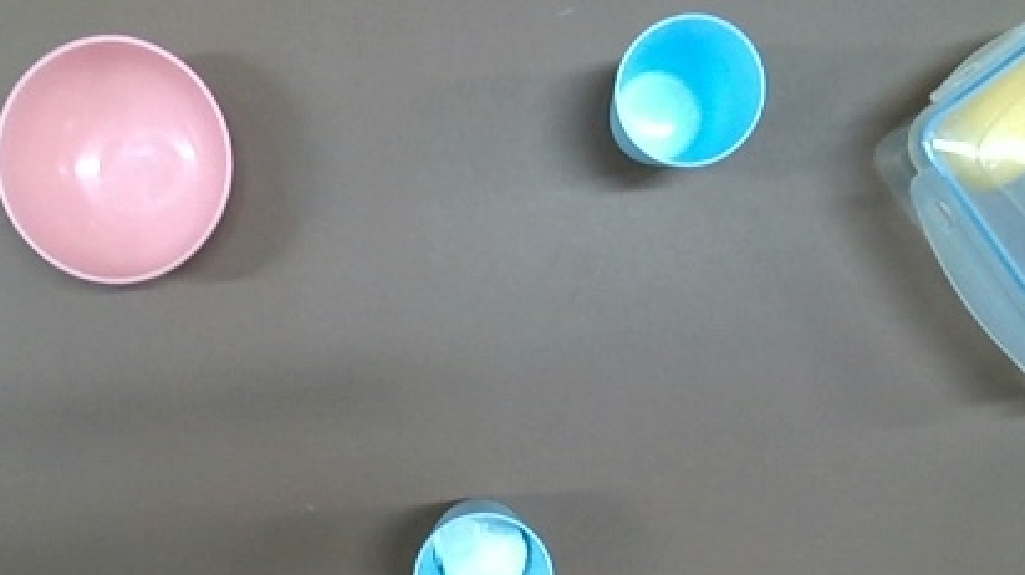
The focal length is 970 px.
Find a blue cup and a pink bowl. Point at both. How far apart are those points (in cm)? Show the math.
Blue cup: pixel (692, 75), depth ≈ 54.9 cm
Pink bowl: pixel (110, 148), depth ≈ 57.1 cm
Difference in the image plane ≈ 34.2 cm
Depth difference = 57.1 - 54.9 = 2.2 cm
Distance = √(difference in the image plane² + depth difference²) = √(34.2² + 2.2²) = 34.3 cm
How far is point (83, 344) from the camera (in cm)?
60.1
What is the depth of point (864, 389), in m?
0.586
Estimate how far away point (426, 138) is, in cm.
57.8
